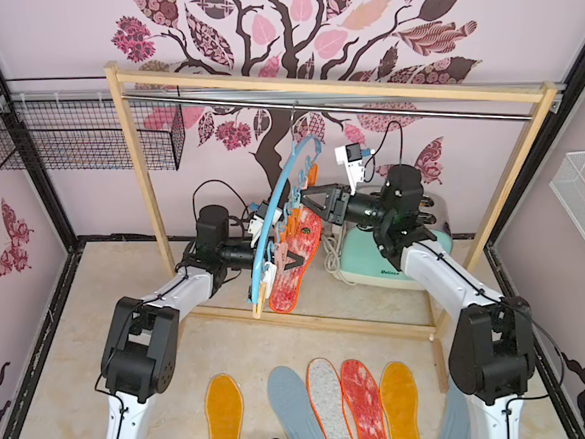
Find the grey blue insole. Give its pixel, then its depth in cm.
(286, 387), 95.4 cm
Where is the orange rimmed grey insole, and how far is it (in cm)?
(323, 380), 95.6 cm
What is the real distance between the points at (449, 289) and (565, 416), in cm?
57.4
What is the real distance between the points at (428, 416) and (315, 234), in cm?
44.1
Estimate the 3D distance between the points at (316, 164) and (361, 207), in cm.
15.3
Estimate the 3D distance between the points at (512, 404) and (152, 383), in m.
0.497
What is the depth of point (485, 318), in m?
0.577
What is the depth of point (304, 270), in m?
0.908
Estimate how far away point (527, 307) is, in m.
0.586
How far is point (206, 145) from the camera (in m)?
1.068
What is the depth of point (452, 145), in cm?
107.0
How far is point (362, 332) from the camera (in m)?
1.051
